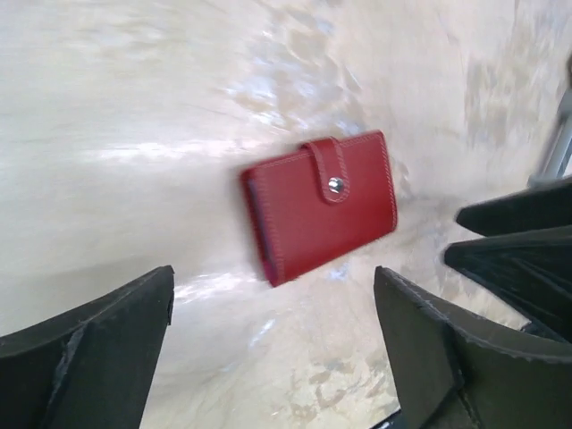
A straight line from the surface at (46,270) to the surface at (173,264) would be 2.3 inches long.
From the lens, the surface at (173,264) is about 7.5 inches away.
The estimated depth of the surface at (473,237) from the camera is 13.2 inches.
From the viewpoint of this photo, the surface at (372,375) is 11.0 inches away.
The estimated distance from the surface at (157,185) to the surface at (372,375) is 8.7 inches.
